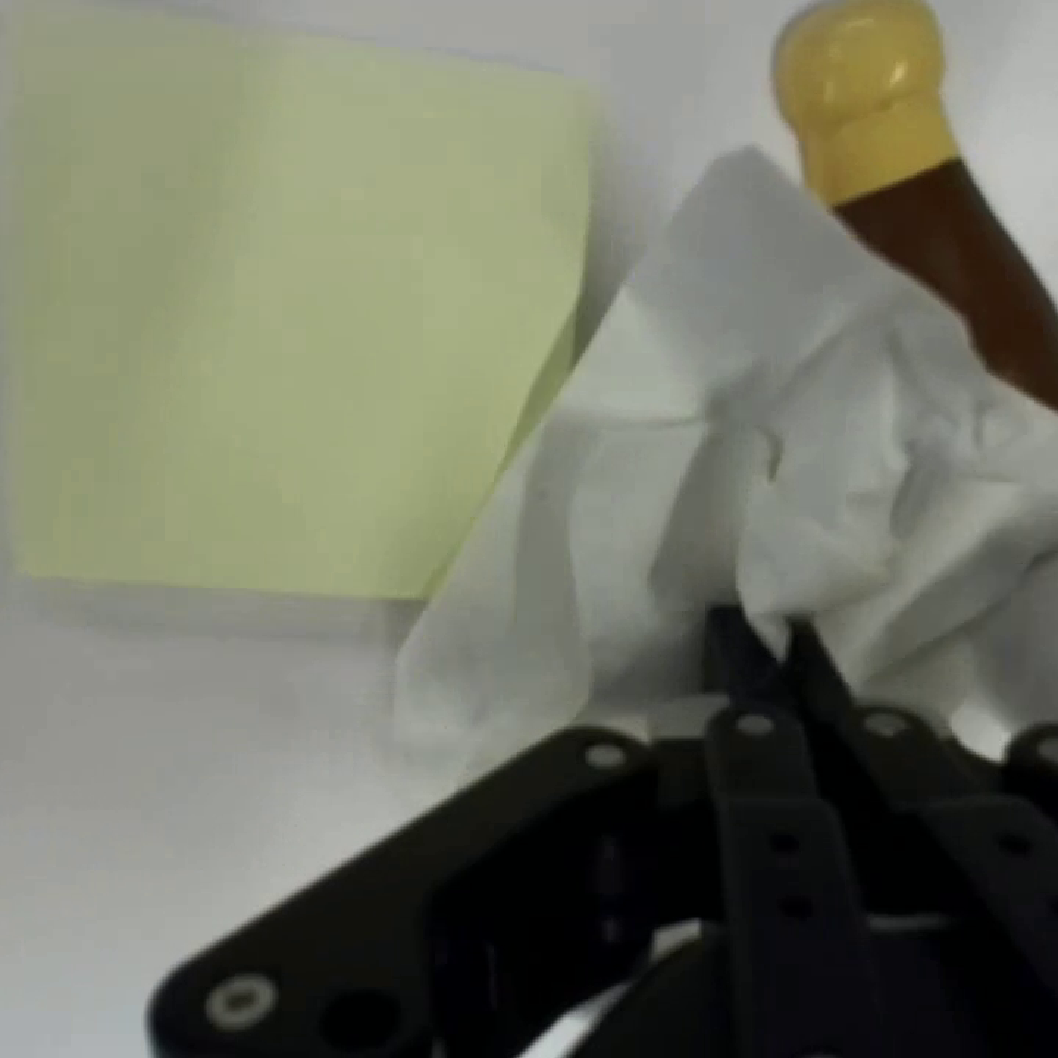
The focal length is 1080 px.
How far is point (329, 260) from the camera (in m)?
0.150
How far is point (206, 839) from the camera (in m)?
0.181
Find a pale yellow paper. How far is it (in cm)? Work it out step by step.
Location: (300, 200)
Endpoints: (6, 289), (568, 323)
Size in pixels = √((568 − 6)² + (323 − 289)²) = 563 px
Physical size ≈ 7.7 cm
Distance from the camera = focal length × physical size / size in pixels = 1080 × 7.7 / 563 = 14.8 cm
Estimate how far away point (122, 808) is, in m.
0.178
